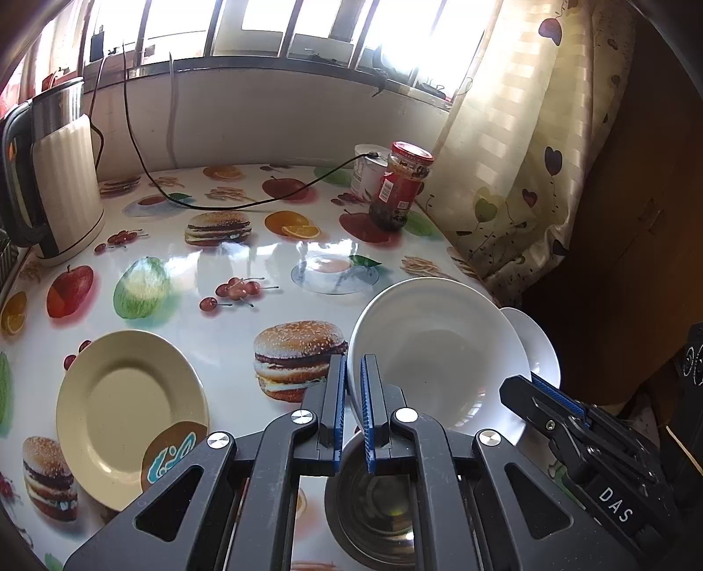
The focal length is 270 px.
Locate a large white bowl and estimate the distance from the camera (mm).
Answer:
(435,352), 159 mm

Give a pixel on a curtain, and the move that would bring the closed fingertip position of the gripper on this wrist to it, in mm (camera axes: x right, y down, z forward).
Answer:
(519, 145), offset (327, -322, 255)

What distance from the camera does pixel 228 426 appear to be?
183 millimetres

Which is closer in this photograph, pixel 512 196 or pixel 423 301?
pixel 423 301

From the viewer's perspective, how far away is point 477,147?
0.44 m

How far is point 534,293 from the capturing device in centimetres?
84.2

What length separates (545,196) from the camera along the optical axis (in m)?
0.49

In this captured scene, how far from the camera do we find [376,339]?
0.14 meters

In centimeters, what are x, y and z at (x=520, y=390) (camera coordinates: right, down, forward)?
(9.4, 5.2, 11.9)

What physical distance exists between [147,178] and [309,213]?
13.19 inches

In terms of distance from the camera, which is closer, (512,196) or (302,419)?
(302,419)

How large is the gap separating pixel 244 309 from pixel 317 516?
0.674 ft

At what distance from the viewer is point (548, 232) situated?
505 millimetres

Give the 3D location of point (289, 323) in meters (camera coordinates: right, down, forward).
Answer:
(-0.060, 0.029, 0.266)

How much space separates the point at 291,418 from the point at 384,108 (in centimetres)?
59.9

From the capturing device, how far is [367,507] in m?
0.16

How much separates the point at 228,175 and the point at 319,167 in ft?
0.66

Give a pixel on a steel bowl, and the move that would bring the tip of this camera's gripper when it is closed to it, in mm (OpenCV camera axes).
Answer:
[378, 514], offset (23, 139, 29)

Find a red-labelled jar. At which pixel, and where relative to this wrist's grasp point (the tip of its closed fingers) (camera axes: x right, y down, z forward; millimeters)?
(402, 185), offset (78, -196, 238)

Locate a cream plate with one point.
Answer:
(128,409)

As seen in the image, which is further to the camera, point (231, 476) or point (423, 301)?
point (423, 301)

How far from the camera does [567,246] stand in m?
0.47

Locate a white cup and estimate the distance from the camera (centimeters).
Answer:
(367, 171), 42.8 centimeters
